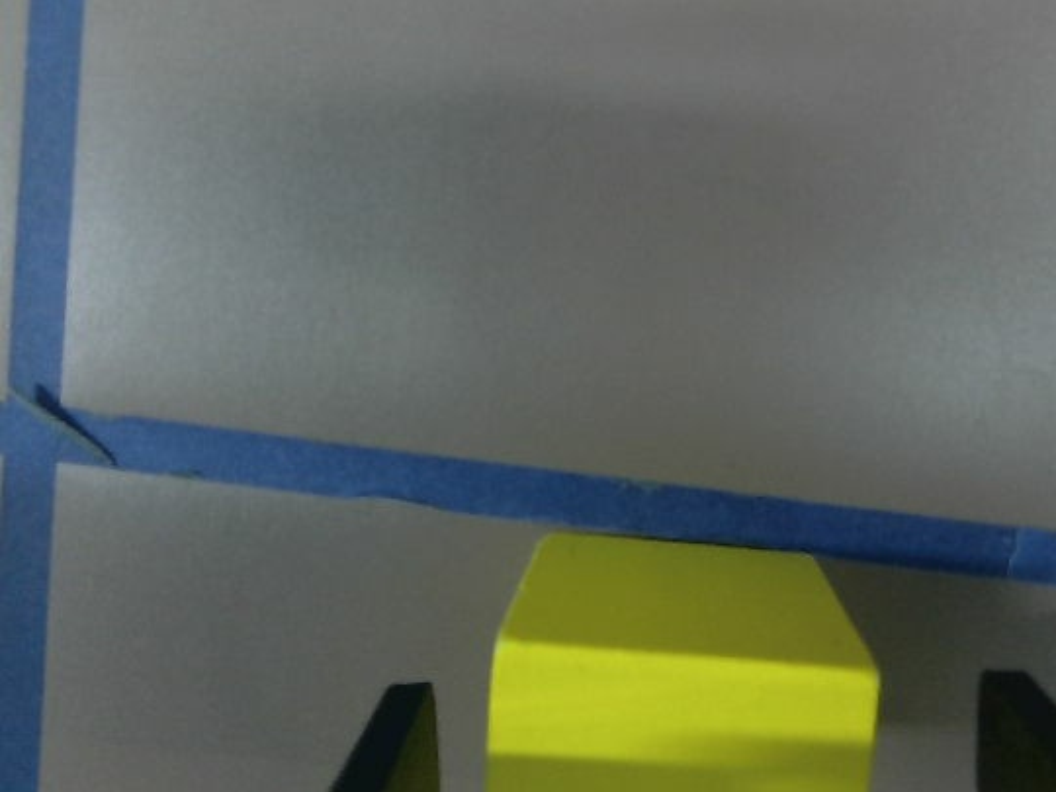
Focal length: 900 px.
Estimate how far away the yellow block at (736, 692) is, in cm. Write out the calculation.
Actual size ≈ 5.2 cm
Opposite edges: (489, 686), (878, 696)
Size in the image = √((878 - 489)² + (696 - 686)²) = 389 px
Distance = focal length · actual size / size in the image = 900 · 5.2 / 389 = 12.0 cm
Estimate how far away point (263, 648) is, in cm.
17.6
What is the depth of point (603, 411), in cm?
17.2
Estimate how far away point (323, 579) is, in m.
0.17
